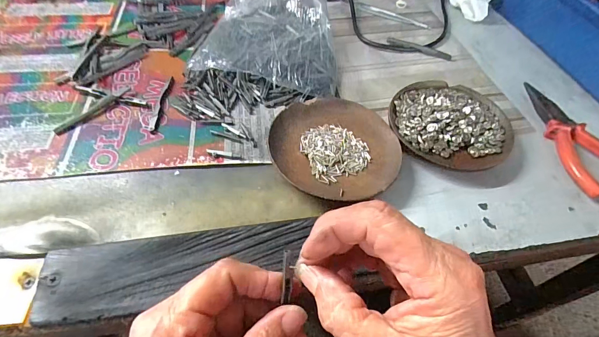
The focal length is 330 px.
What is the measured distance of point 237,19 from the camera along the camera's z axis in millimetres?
399

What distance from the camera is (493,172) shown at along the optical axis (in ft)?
0.997

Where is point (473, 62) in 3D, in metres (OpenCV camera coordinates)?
(0.211, -0.129, 0.407)

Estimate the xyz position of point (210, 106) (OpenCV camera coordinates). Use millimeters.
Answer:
(-88, -61, 331)

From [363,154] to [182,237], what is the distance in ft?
0.541

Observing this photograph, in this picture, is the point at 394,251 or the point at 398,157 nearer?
the point at 394,251

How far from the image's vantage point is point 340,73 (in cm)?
38.1

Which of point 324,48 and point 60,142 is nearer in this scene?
point 60,142

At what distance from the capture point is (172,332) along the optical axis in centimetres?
14.5

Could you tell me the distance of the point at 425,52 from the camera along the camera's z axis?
413 millimetres

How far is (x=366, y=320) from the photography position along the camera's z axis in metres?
0.144

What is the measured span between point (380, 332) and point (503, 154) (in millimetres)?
238

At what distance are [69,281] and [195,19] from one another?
0.326m

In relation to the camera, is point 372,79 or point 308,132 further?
point 372,79

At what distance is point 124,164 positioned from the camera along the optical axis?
28.7 cm

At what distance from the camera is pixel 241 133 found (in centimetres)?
31.3

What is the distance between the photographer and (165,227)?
0.839 ft

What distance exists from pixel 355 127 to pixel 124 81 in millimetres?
246

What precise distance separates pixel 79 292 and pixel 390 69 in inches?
14.26

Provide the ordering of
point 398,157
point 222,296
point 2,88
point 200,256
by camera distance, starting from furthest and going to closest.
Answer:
point 2,88, point 398,157, point 200,256, point 222,296

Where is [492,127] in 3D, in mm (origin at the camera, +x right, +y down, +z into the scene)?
(185, -39, 322)

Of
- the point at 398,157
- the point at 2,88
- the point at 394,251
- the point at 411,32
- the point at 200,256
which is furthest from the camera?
the point at 411,32

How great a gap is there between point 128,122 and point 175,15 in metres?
0.176
